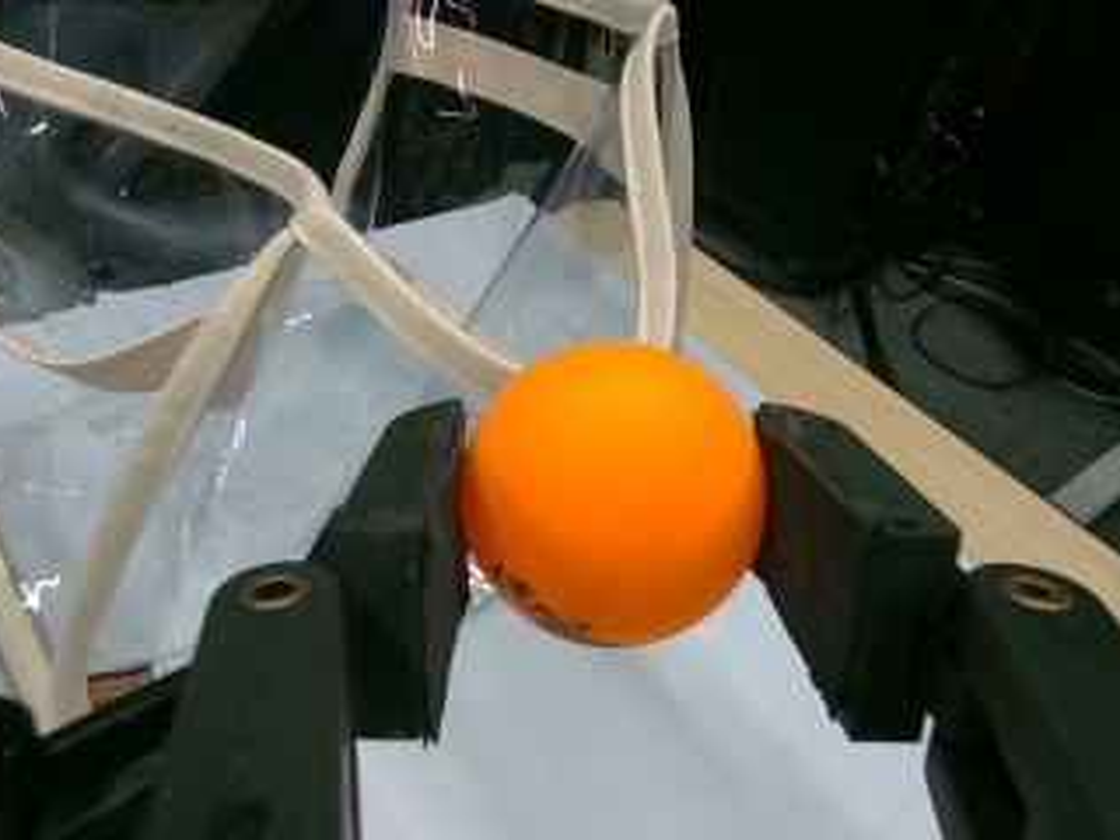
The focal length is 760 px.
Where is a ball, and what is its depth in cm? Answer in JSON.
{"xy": [614, 495], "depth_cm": 7.3}
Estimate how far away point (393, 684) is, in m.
0.07
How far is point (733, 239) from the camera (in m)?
1.69
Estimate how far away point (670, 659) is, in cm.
30.1
